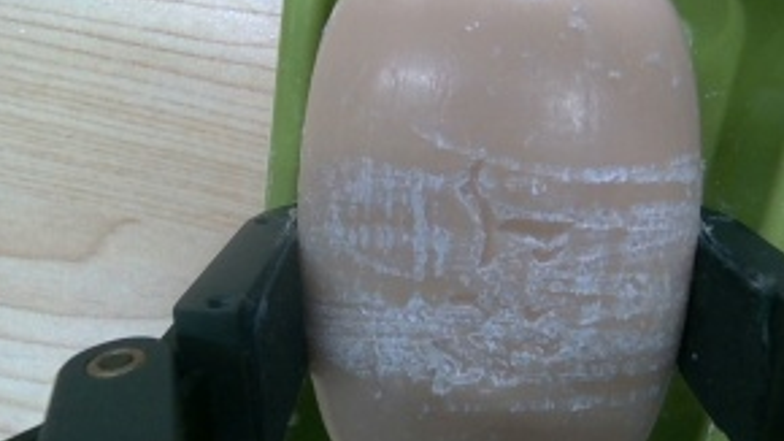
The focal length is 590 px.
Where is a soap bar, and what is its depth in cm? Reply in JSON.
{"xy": [498, 171], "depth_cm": 6.7}
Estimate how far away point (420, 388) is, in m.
0.076
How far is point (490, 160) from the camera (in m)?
0.067
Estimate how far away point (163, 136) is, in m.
0.133
